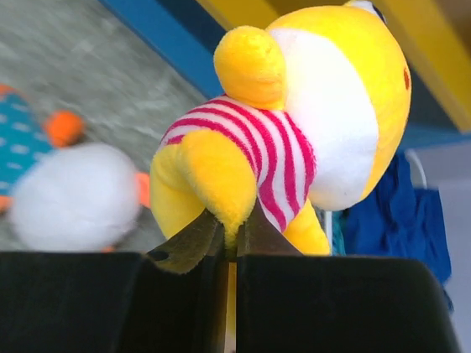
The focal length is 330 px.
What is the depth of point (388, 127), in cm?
16.9
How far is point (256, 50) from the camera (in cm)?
13.1
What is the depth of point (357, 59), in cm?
15.6
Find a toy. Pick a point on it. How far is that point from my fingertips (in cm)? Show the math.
Where the fingertips would meet: at (236, 194), depth ≈ 14.9 cm
Toy: at (72, 199), depth ≈ 28.3 cm
Forward = object depth - fingertip depth = 28.3 - 14.9 = 13.4 cm
Right of the fingertips ≈ -14.6 cm
Down from the fingertips ≈ 2.1 cm
Distance = sqrt(forward^2 + right^2 + down^2) = sqrt(13.4^2 + (-14.6)^2 + 2.1^2) = 19.9 cm
